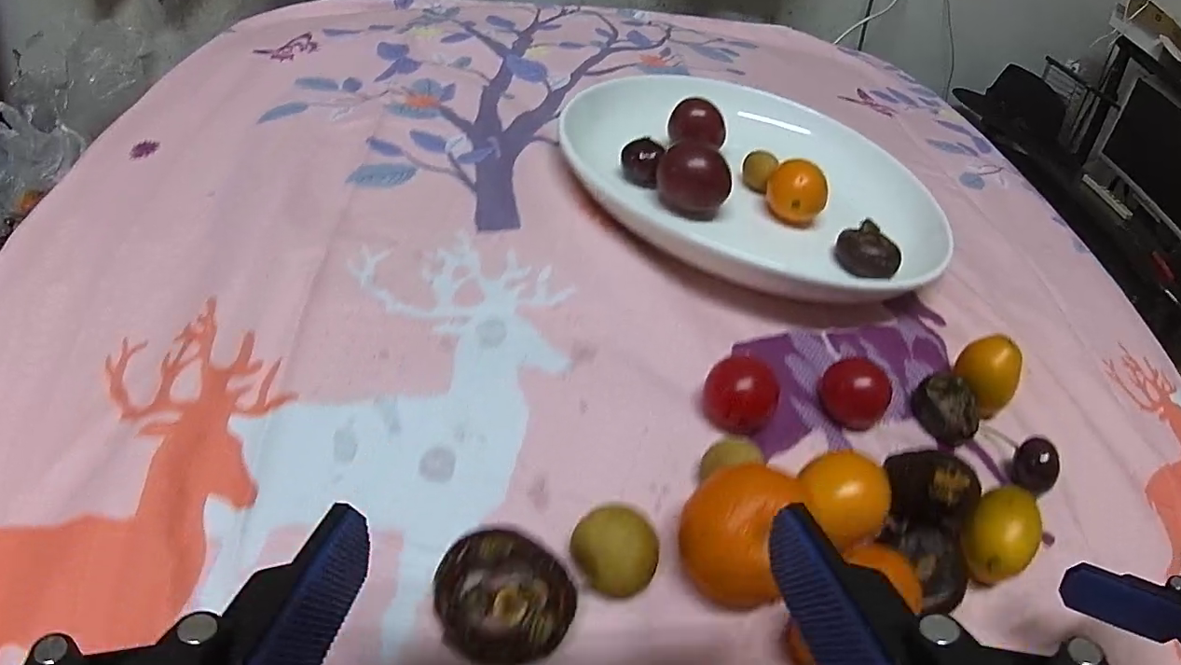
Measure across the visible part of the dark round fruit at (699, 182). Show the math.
True size ≈ 4.1 cm
Edge pixels: (662, 155), (724, 201)
Apparent size = sqrt((724 - 662)^2 + (201 - 155)^2) = 77 px
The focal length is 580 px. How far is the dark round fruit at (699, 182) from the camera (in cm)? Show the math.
Depth = focal length * true size / apparent size = 580 * 4.1 / 77 = 30.9 cm
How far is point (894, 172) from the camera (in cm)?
35.4
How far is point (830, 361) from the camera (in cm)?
25.3
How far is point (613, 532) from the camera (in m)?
0.165
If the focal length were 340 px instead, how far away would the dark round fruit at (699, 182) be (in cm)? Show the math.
Depth = focal length * true size / apparent size = 340 * 4.1 / 77 = 18.1 cm
